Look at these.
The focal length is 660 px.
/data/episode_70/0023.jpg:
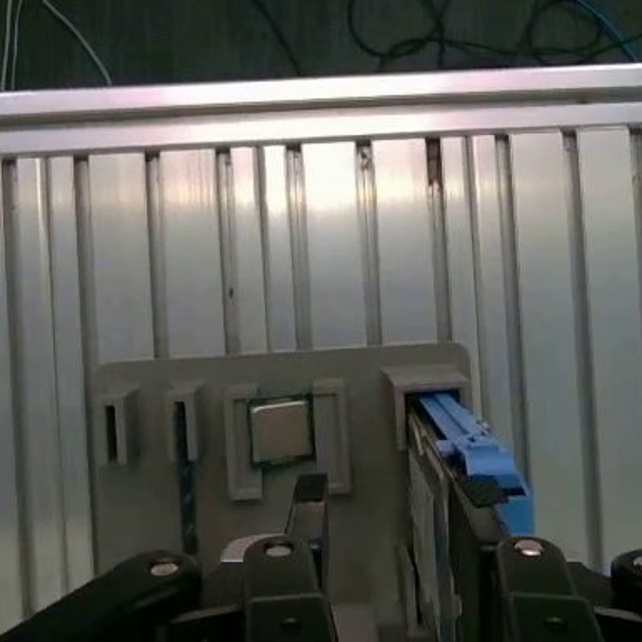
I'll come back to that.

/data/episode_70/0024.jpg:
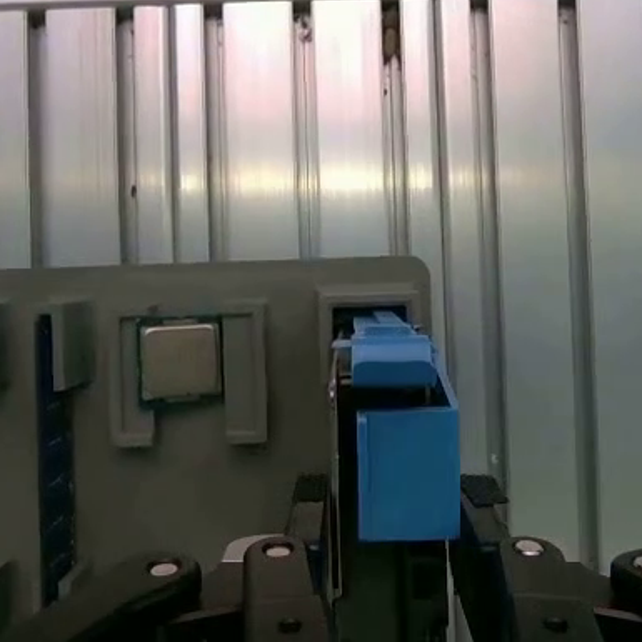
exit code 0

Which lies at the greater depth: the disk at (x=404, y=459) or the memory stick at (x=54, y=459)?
the memory stick

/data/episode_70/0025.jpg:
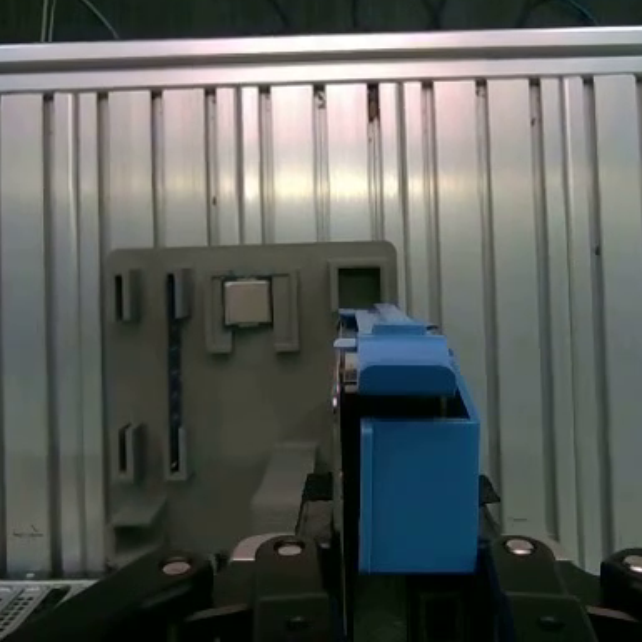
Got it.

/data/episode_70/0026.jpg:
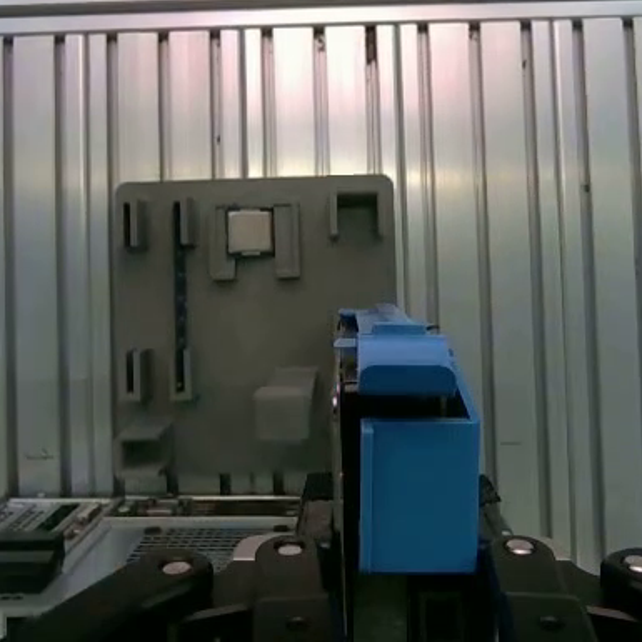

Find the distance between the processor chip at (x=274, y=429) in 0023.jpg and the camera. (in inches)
That's 13.9 inches.

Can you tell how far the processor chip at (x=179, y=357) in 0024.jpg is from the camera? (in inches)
Close to 10.8 inches.

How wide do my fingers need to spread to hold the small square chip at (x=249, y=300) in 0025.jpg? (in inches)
Somewhere near 1.3 inches.

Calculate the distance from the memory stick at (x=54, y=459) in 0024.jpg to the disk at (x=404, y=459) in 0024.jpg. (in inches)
Straight line: 7.5 inches.

